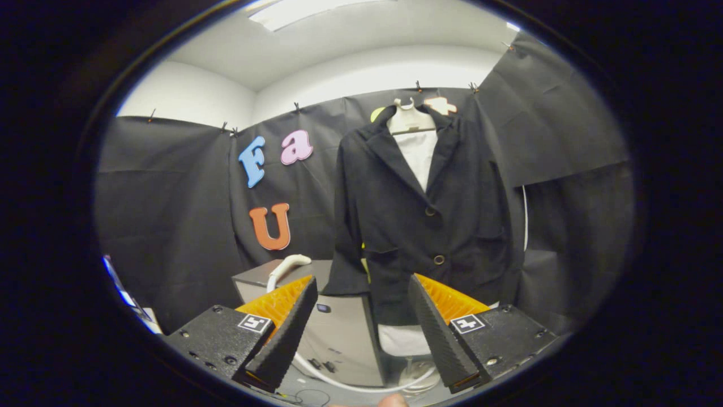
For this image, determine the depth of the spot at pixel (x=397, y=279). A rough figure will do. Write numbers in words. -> thirty-six centimetres
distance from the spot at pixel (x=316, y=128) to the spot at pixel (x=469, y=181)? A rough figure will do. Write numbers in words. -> eighty-seven centimetres
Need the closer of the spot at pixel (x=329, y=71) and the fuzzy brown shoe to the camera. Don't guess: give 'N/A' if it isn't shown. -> N/A
